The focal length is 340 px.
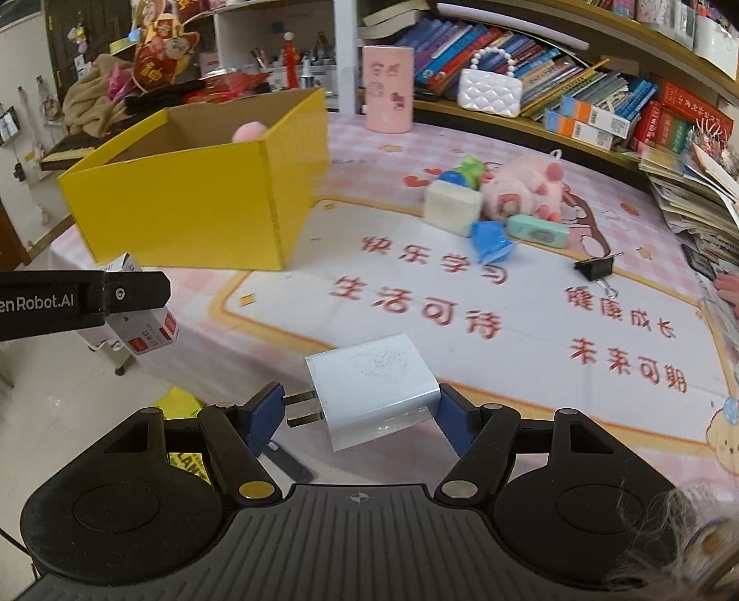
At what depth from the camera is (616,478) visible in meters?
0.050

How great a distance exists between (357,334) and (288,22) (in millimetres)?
1078

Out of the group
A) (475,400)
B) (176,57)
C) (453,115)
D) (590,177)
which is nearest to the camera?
(475,400)

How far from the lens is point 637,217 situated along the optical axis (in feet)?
1.294

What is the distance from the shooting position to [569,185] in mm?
446

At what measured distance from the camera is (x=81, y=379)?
102.5 cm

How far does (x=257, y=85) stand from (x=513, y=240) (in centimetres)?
70.2

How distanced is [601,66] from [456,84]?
32.8cm

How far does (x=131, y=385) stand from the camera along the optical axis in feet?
3.379

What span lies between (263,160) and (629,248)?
0.427m

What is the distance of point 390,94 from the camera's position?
506 mm

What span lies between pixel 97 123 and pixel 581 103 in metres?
1.264

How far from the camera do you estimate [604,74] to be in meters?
0.436

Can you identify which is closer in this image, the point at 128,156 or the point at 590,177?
the point at 128,156

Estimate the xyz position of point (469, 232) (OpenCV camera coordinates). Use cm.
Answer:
(11.1, -7.4, 32.5)

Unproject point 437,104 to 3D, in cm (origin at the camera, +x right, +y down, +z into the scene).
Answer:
(16.1, -41.0, 59.8)

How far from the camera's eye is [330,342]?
0.242 meters

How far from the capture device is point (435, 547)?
0.042 m

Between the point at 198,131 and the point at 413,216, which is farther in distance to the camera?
the point at 198,131

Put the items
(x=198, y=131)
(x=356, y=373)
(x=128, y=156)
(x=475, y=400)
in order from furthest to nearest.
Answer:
(x=198, y=131)
(x=128, y=156)
(x=475, y=400)
(x=356, y=373)

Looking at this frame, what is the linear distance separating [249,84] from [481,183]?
2.143ft

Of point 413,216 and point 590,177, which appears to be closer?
point 413,216

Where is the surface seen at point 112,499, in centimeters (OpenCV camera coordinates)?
(-4.5, 3.5, 4.4)
